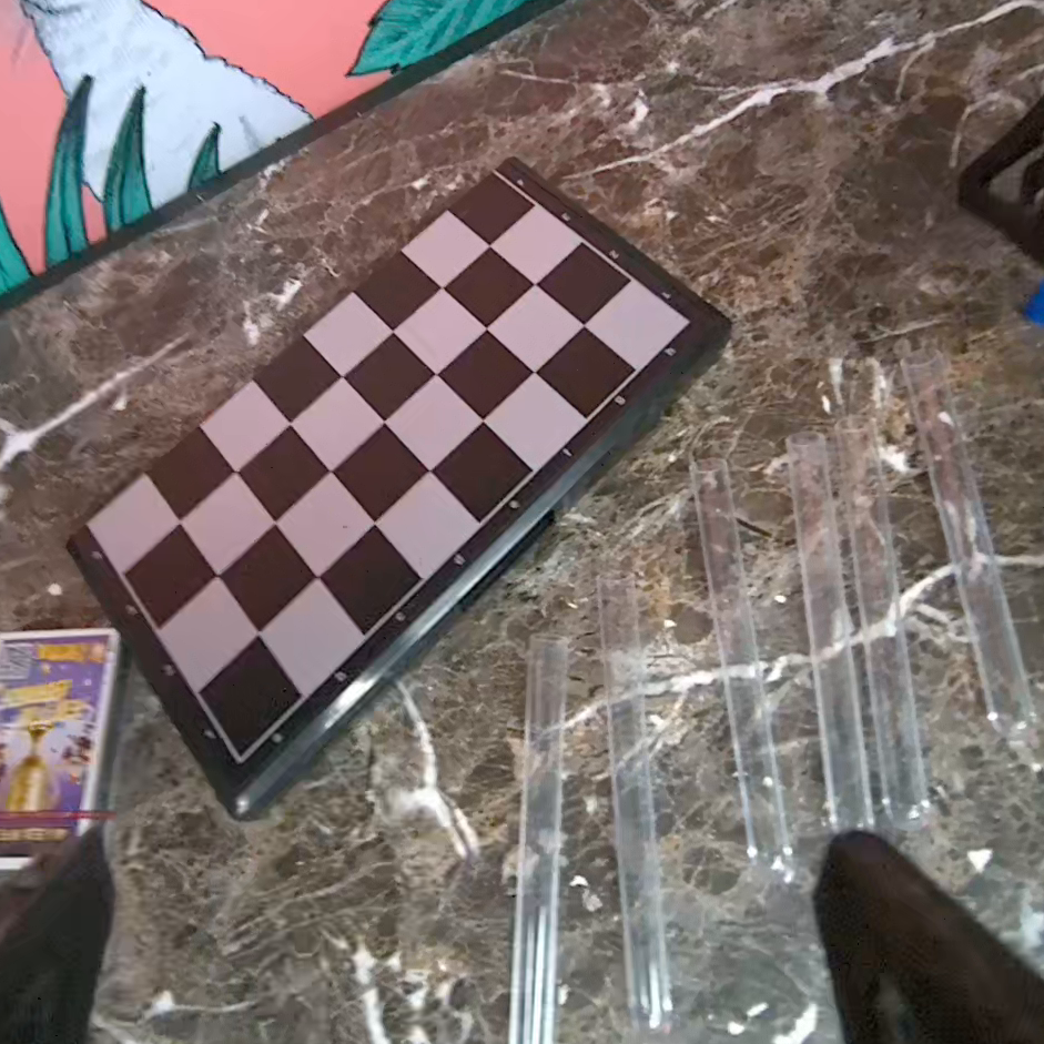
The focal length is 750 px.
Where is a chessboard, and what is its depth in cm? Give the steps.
Position in the image: (356, 493)
Opposite edges: (154, 687), (611, 233)
Apparent size = sqrt((611 - 154)**2 + (687 - 233)**2) = 644 px
True size ~ 27.7 cm
Distance from the camera = focal length * true size / apparent size = 750 * 27.7 / 644 = 32.3 cm
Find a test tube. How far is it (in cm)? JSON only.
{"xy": [630, 737], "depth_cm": 29.7}
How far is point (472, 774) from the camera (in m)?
0.300
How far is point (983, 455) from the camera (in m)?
0.321
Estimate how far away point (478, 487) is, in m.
0.318
